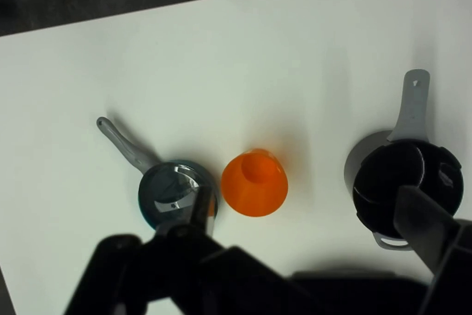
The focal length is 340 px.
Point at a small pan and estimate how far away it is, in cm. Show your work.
Location: (395, 160)
Edges: (346, 182), (444, 148)
Size in pixels = sqrt((444 - 346)**2 + (182 - 148)**2) = 104 px
True size ~ 12.0 cm
Depth = focal length * true size / size in pixels = 340 * 12.0 / 104 = 39.2 cm
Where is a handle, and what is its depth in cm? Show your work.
Location: (141, 157)
Edges: (96, 121), (151, 166)
Size in pixels = sqrt((151 - 96)**2 + (166 - 121)**2) = 71 px
True size ~ 9.8 cm
Depth = focal length * true size / size in pixels = 340 * 9.8 / 71 = 46.9 cm
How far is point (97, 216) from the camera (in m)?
0.532
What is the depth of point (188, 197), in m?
0.453
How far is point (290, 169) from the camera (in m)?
0.469
